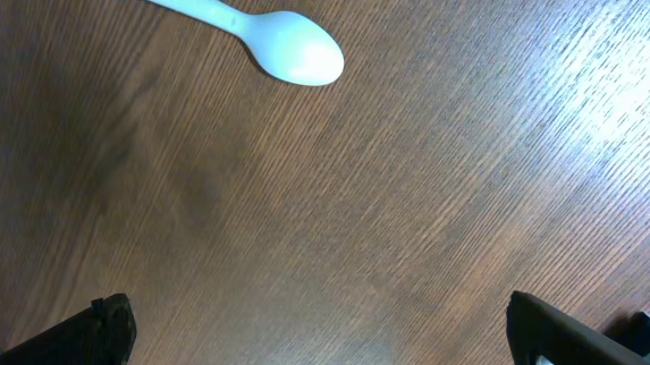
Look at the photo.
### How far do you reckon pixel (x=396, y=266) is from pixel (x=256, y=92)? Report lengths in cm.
It comes to 13.5 cm.

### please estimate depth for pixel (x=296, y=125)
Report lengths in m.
Close to 0.210 m.

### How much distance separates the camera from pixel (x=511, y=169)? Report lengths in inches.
Maybe 8.2 in.

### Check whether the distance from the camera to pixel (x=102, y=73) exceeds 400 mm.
no

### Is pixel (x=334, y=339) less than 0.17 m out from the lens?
no

